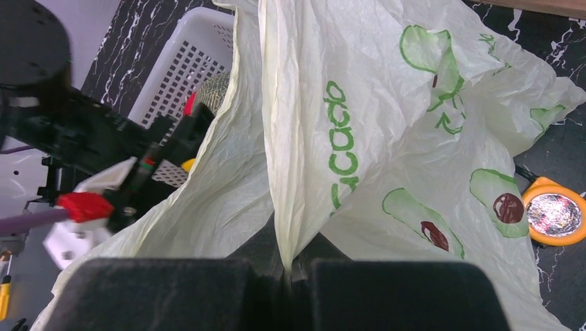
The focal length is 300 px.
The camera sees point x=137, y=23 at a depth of 67.4 centimetres.
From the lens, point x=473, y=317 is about 3.0 centimetres away.
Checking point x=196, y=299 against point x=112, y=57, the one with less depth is point x=196, y=299.
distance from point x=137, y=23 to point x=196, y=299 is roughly 80.7 centimetres
